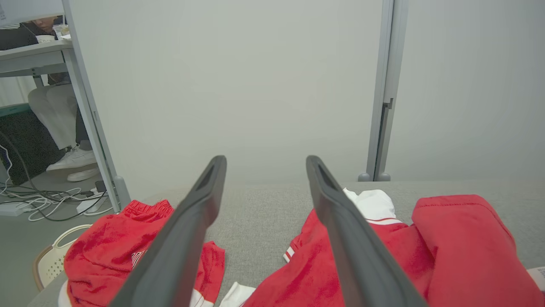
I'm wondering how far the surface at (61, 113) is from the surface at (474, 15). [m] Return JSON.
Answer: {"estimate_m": 2.294}
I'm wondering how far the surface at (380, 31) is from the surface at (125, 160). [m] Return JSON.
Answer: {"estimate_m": 0.987}
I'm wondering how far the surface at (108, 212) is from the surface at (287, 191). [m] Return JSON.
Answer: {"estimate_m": 1.118}
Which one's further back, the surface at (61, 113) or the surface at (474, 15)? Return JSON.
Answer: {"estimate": "surface at (61, 113)"}
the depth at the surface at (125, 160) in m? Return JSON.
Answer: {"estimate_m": 0.806}
